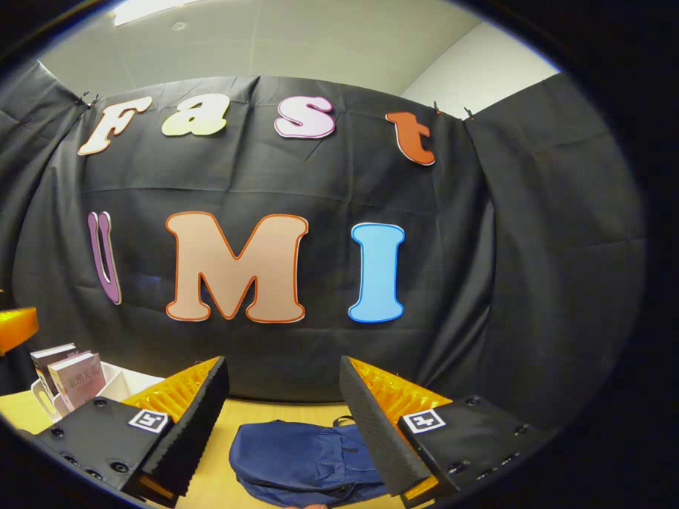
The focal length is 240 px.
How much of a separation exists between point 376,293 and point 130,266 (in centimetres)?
69.6

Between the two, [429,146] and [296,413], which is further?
[429,146]

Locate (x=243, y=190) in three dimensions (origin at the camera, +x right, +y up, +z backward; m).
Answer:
(-0.250, 0.196, -0.575)

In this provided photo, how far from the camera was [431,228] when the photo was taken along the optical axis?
0.72 meters

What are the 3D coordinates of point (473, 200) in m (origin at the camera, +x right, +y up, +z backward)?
(0.513, 0.224, -0.770)

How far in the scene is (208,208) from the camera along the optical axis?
1.779ft

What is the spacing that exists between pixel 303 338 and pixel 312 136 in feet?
2.18

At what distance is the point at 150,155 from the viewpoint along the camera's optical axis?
0.50 meters

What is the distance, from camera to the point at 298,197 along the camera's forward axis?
0.61 m

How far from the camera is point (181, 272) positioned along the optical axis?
19.67 inches

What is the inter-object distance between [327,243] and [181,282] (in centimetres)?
39.7

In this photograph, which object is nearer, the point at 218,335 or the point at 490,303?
the point at 218,335

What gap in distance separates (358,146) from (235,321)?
678 millimetres

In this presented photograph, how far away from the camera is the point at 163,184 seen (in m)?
0.51

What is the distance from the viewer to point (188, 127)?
1.785 feet

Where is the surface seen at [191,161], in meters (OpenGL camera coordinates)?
(-0.411, 0.314, -0.542)

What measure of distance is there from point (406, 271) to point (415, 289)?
6.1cm

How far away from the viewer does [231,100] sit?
23.22 inches

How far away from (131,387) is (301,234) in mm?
627

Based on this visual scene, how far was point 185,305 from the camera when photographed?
1.631 feet
